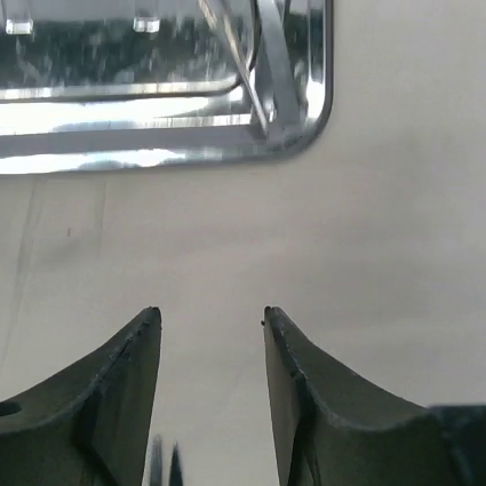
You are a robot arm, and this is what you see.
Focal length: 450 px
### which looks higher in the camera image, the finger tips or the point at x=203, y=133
The point at x=203, y=133.

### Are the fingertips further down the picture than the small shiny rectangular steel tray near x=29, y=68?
Yes.

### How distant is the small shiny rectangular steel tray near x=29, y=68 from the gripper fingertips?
Roughly 6.2 inches.

